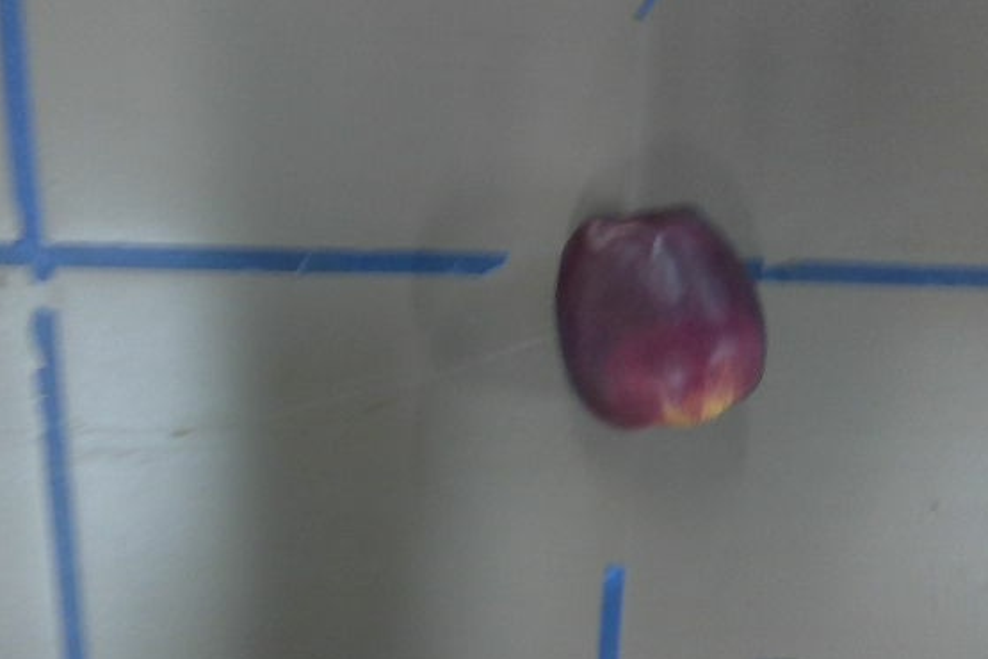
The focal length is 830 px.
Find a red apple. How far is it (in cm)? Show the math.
Pixel: (657, 298)
Opposite edges: (649, 214), (672, 426)
Size in the image = √((672 - 649)² + (426 - 214)²) = 213 px
Actual size ≈ 7.8 cm
Depth = focal length · actual size / size in the image = 830 · 7.8 / 213 = 30.4 cm
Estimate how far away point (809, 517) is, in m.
0.381
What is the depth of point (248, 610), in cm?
36.5
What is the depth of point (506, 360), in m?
0.351
